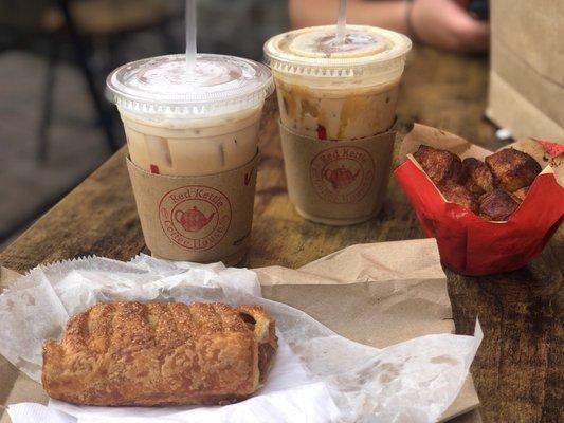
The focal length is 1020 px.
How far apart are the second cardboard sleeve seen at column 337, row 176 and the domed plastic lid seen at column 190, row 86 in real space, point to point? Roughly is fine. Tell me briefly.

Best guess: 135mm.

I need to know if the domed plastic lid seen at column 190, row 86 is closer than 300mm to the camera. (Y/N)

N

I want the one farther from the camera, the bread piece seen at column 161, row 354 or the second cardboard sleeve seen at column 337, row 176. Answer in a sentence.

It's the second cardboard sleeve.

